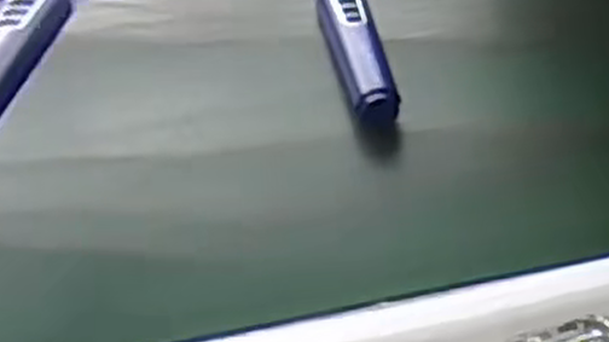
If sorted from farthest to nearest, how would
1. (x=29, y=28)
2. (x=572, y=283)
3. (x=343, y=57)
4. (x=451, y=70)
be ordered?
(x=451, y=70) → (x=343, y=57) → (x=29, y=28) → (x=572, y=283)

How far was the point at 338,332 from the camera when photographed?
0.452 m

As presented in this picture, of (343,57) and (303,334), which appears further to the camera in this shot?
(343,57)

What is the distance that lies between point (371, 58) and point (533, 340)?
27.7cm

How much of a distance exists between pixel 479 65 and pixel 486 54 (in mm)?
11

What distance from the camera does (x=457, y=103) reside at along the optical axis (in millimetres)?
746

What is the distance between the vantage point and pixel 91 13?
2.352 ft

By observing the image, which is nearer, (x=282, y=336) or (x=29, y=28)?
(x=282, y=336)

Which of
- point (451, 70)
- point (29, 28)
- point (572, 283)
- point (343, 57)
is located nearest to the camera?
point (572, 283)

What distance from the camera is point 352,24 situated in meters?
0.675

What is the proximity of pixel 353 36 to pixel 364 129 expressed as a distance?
7.4cm

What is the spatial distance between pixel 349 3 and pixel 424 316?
0.304m

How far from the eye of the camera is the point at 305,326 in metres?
0.464

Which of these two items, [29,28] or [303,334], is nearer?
[303,334]

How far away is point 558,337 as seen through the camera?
1.391ft

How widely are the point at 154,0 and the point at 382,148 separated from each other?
0.222 m

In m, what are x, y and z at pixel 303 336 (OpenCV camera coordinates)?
(0.000, 0.078, 0.452)

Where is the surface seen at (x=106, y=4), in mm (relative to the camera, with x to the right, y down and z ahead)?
(-148, -125, 725)

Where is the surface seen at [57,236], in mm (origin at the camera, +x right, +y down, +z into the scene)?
(-156, 41, 616)

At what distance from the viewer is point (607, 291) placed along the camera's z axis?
429mm

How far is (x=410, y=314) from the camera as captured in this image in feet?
1.496

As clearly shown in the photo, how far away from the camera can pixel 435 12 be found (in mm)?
747
